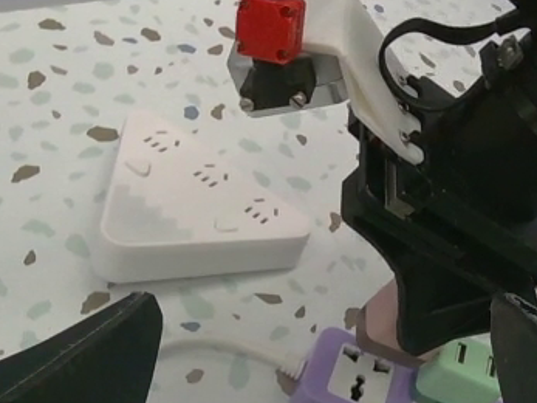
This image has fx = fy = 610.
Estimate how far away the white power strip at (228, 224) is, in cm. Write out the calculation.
Real span ≈ 12.5 cm
Endpoints: (106, 189), (304, 247)
Span in pixels = √((304 − 106)² + (247 − 189)²) = 206 px
Depth = focal length × real span ÷ span in pixels = 610 × 12.5 ÷ 206 = 37.0 cm
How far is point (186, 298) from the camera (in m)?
0.372
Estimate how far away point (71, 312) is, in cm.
34.2
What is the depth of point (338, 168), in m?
0.490
